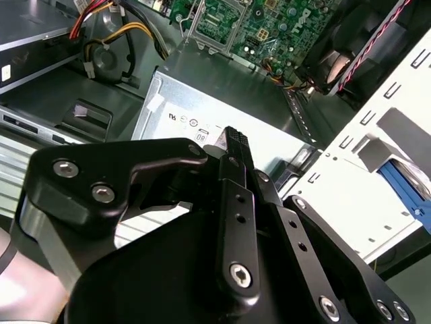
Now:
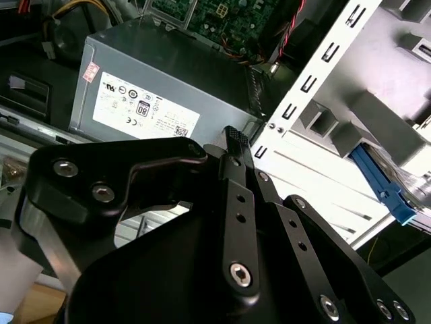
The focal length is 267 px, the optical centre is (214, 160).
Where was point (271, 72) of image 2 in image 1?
[308, 93]
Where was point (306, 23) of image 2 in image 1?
[367, 62]
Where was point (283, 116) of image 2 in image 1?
[340, 146]
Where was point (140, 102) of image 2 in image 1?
[199, 130]
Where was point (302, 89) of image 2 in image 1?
[361, 122]
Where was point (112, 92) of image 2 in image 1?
[173, 120]
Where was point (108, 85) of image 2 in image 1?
[170, 114]
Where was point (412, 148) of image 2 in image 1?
out of view
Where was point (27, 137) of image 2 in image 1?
hidden
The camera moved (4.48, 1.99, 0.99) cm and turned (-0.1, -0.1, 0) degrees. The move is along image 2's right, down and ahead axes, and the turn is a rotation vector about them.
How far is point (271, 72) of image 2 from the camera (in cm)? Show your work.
In image 1: (308, 93)
Lens distortion: small
Corrected for the turn = (308, 93) rotated by (0.1, 0.1, 0) degrees = (309, 92)
Shift in x = 309 - 271 = 38 px
Pixels from centre = 309 - 214 = 95 px
Depth = (focal length · move right - pixels from centre · move ahead) / shift = (267 · 4.48 - 95 · 0.99) / 38 = (1196.16 - 94.05) / 38 = 1102.11 / 38 = 29.0 cm
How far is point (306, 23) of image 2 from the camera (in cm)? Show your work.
In image 1: (367, 62)
Lens distortion: small
Corrected for the turn = (367, 62) rotated by (0.1, 0.1, 0) degrees = (368, 61)
Shift in x = 368 - 306 = 62 px
Pixels from centre = 368 - 214 = 154 px
Depth = (focal length · move right - pixels from centre · move ahead) / shift = (267 · 4.48 - 154 · 0.99) / 62 = (1196.16 - 152.46) / 62 = 1043.7 / 62 = 16.8 cm
